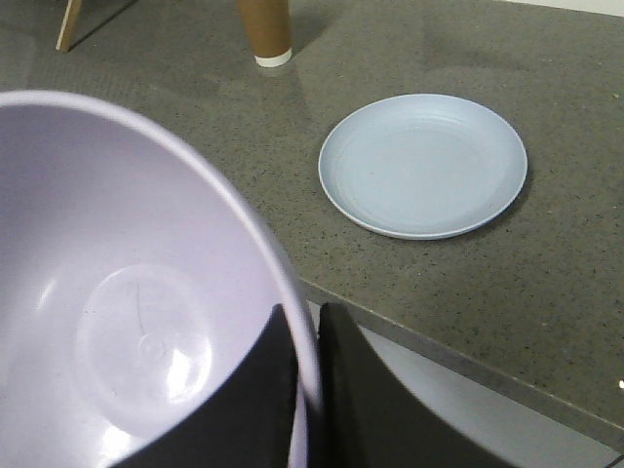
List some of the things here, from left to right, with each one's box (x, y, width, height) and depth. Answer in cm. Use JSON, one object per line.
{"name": "brown cup", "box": [237, 0, 55, 67], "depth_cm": 67.0}
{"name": "light blue plate", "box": [319, 95, 208, 145], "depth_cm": 54.1}

